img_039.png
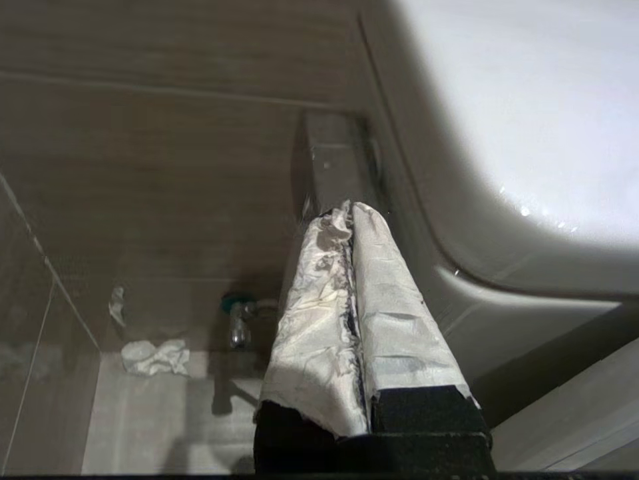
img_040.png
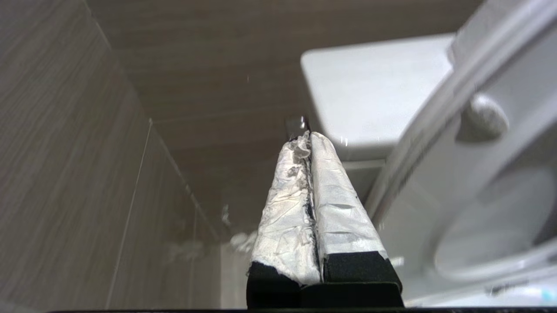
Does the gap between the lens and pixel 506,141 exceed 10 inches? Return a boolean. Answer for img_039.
false
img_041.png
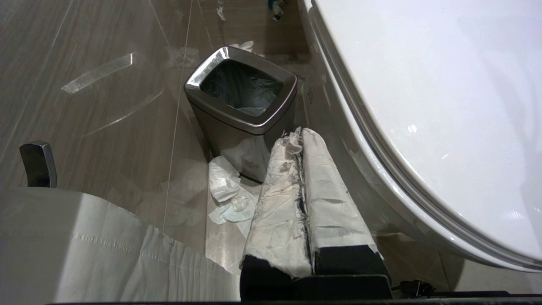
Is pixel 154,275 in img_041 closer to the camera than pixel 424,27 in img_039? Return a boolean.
false
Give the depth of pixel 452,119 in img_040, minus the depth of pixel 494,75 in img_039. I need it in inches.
2.5
